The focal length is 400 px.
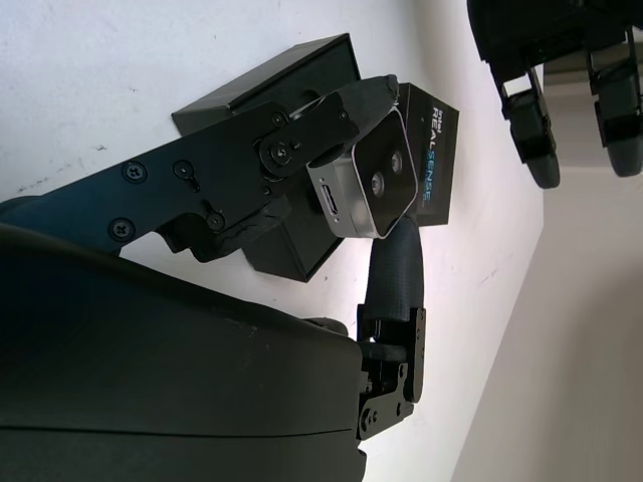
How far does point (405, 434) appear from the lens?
406mm

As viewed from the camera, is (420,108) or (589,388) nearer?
(420,108)

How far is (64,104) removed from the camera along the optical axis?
13.5cm

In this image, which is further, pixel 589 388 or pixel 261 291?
pixel 589 388

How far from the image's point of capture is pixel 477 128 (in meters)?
0.470

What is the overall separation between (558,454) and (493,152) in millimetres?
530

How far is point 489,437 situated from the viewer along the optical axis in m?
0.714

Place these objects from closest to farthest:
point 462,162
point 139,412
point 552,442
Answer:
point 139,412 < point 462,162 < point 552,442

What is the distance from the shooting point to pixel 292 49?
0.670ft

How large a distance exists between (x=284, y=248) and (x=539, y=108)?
24.0cm

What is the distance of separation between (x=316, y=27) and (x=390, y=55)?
0.286 ft

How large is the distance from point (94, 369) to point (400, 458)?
41.8 cm

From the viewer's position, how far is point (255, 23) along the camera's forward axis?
0.196 m

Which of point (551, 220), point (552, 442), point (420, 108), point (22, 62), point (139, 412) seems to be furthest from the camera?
point (551, 220)

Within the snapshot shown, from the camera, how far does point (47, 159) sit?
0.434 feet

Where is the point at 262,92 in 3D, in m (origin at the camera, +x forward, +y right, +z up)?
(0.155, -0.027, 0.059)

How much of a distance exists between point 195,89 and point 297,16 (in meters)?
0.085

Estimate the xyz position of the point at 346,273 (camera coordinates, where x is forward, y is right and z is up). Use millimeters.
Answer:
(270, 11, -22)

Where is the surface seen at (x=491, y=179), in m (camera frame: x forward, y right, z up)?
(0.537, 0.220, 0.085)

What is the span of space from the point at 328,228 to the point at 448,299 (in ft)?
1.006

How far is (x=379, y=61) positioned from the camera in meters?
0.287

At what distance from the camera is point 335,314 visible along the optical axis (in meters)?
0.268

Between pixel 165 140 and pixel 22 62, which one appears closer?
pixel 22 62
